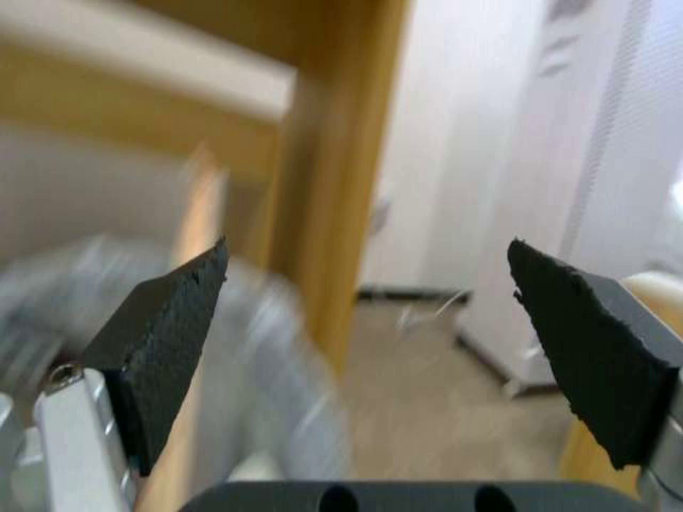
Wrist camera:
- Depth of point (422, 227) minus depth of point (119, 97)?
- 1061 millimeters
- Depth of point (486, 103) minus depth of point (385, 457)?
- 794 millimeters
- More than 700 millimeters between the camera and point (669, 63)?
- Yes
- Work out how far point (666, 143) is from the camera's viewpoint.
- 1118 millimeters
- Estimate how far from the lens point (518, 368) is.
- 1148 millimeters
